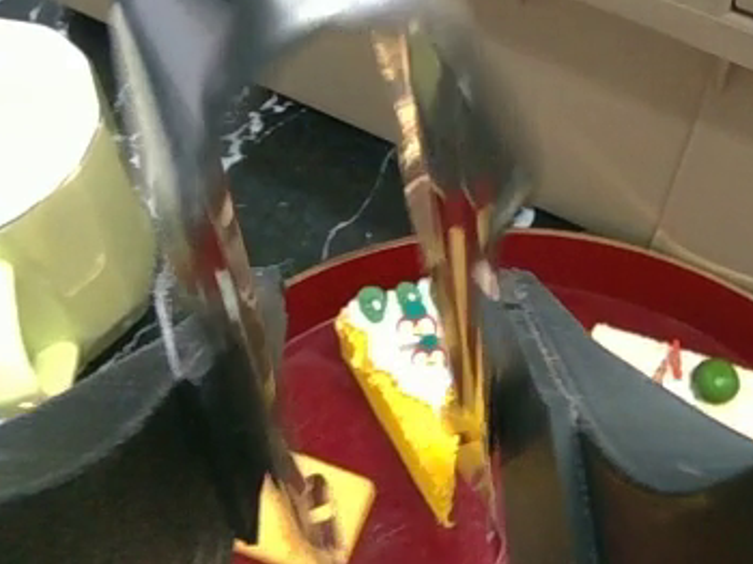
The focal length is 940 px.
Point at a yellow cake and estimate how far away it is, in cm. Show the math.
Pixel: (386, 323)
Endpoints: (378, 287), (435, 516)
Size in pixels = sqrt((435 - 378)**2 + (516 - 287)**2) = 236 px
Real size ~ 7.8 cm
Distance from the camera = focal length * real size / size in pixels = 940 * 7.8 / 236 = 31.1 cm
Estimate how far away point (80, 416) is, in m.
0.086
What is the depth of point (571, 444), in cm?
8.1
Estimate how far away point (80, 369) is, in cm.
32.8
